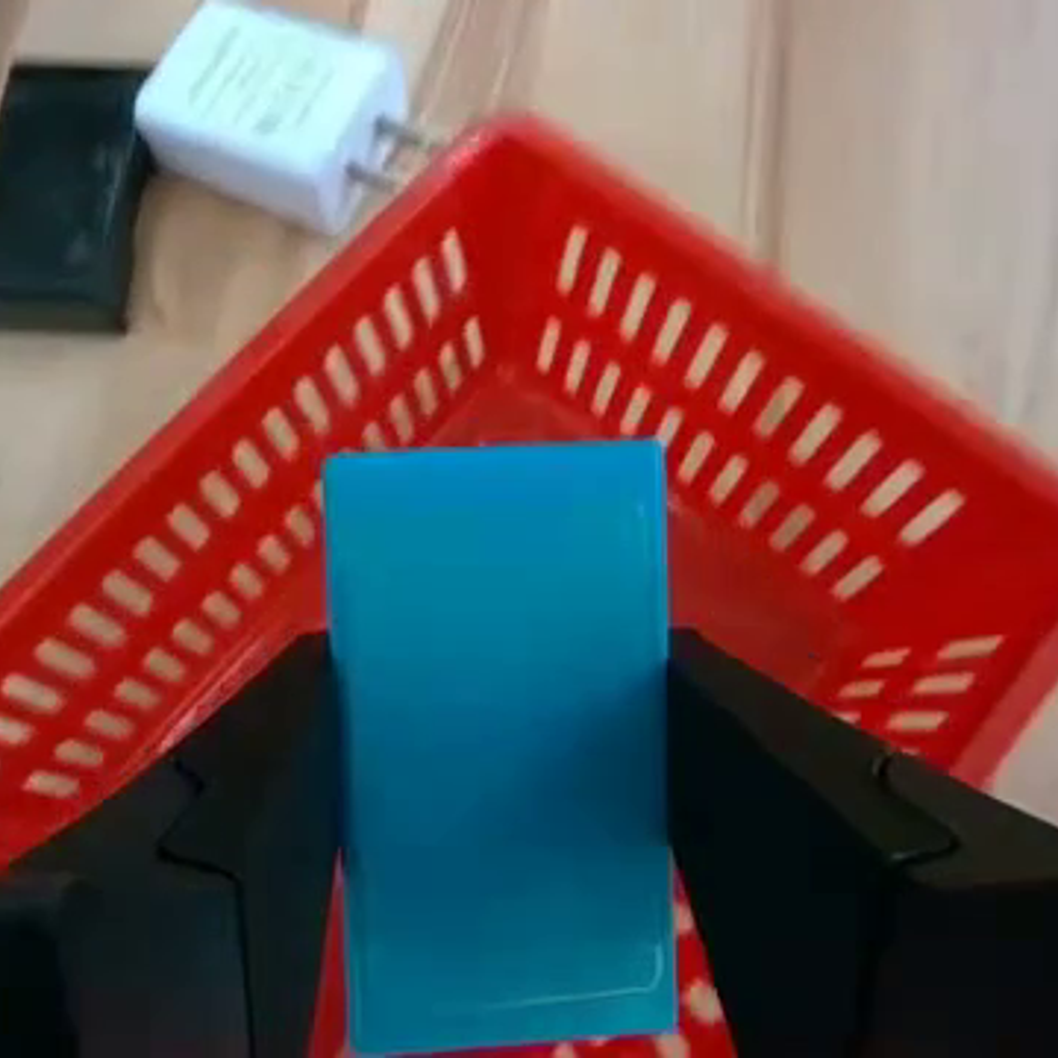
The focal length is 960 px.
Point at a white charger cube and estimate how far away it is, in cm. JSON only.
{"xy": [274, 107], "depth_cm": 19.9}
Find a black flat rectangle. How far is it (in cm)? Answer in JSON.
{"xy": [51, 233], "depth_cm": 20.0}
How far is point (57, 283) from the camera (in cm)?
19.7
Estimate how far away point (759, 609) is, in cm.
17.9
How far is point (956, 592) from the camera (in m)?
0.143
